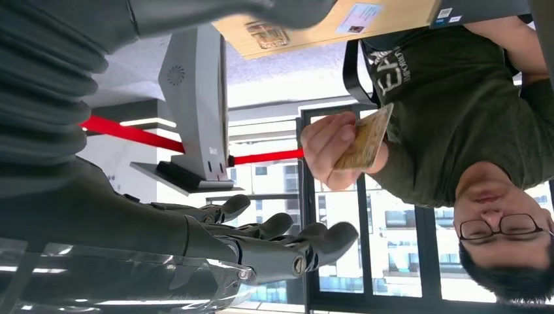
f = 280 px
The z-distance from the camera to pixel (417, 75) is 0.78 metres.
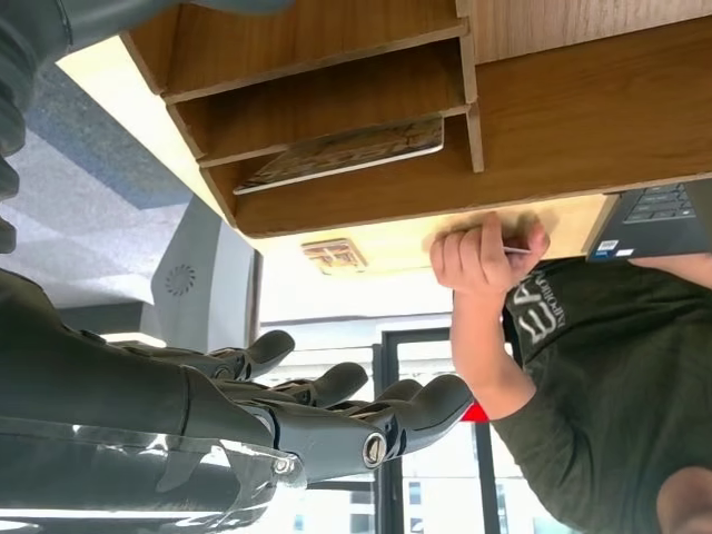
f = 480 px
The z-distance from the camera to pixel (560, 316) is 0.87 metres.
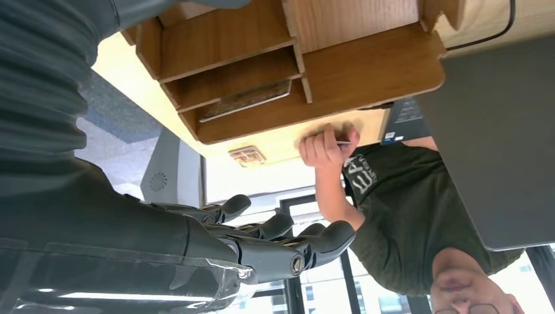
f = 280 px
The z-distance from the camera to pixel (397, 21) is 0.22 metres.
